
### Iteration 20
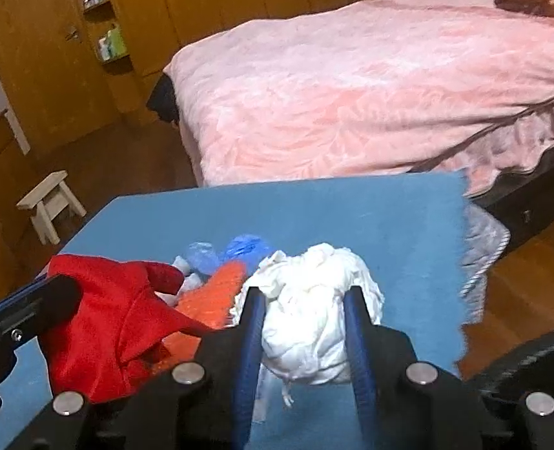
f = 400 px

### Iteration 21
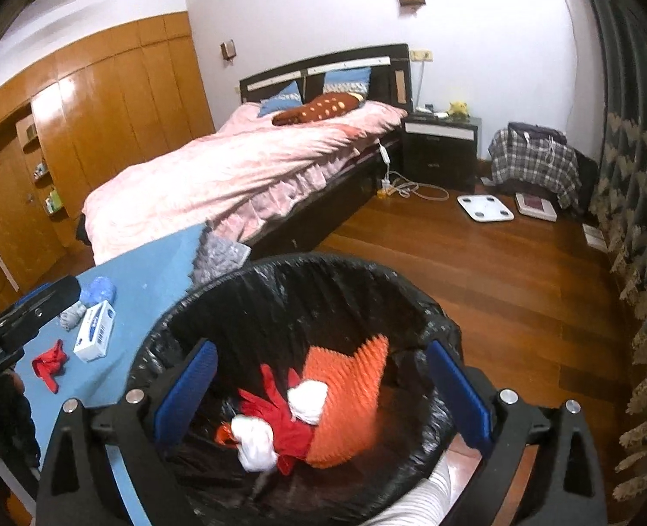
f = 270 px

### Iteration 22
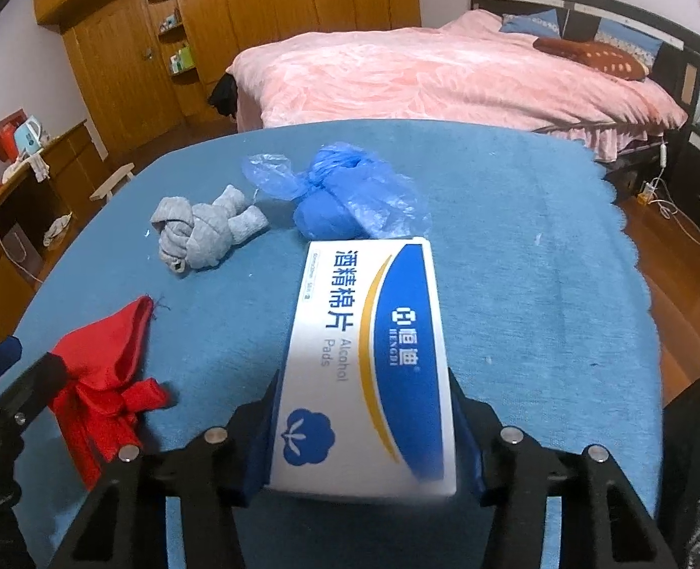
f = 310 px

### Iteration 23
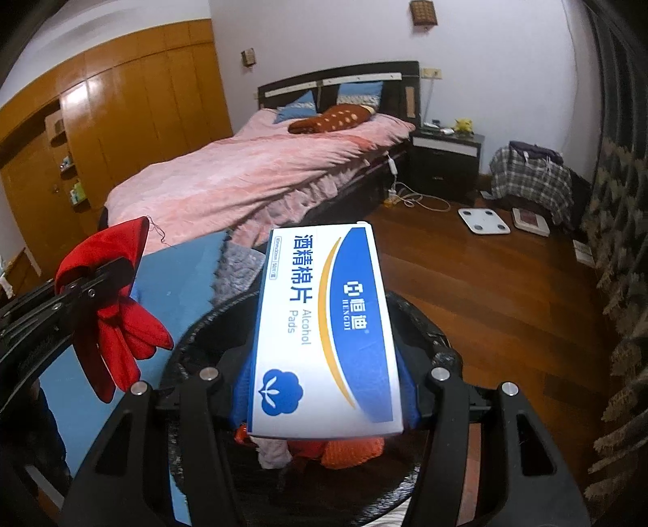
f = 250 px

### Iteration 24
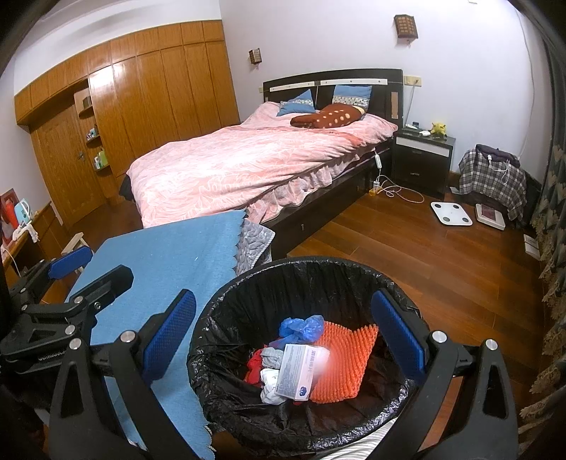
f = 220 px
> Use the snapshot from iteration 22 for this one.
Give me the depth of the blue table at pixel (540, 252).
~6.2 inches.
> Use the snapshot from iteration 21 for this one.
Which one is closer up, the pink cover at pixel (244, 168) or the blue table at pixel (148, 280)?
The blue table.
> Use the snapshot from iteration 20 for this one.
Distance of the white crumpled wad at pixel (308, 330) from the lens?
~4.4 inches.
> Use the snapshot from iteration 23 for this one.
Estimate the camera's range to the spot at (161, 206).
~28.8 inches.
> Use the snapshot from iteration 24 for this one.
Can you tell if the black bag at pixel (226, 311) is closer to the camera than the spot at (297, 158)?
Yes.
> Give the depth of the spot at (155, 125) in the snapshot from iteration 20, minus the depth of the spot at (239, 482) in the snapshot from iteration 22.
114.7 inches.
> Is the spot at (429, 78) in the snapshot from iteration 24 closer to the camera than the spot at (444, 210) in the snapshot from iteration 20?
No.
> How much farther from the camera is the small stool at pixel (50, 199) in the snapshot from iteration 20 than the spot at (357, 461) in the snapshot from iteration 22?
67.8 inches.
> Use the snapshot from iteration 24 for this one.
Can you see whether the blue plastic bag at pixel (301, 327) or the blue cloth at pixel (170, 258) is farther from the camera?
The blue cloth.
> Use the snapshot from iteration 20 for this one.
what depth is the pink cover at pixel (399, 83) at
~29.3 inches.
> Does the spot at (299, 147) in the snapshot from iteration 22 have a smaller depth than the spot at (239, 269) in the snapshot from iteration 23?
Yes.
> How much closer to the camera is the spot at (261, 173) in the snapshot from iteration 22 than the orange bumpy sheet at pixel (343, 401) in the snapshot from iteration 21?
2.9 inches.
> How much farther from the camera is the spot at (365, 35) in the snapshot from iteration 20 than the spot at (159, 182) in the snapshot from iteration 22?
35.3 inches.
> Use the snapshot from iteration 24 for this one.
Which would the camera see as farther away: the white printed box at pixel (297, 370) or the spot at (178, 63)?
The spot at (178, 63).
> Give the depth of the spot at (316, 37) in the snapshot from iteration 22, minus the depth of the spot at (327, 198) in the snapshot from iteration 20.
29.2 inches.
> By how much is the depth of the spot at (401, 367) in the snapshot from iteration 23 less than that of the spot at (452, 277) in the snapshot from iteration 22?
2.8 inches.
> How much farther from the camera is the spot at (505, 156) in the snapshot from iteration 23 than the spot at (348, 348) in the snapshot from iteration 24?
34.2 inches.
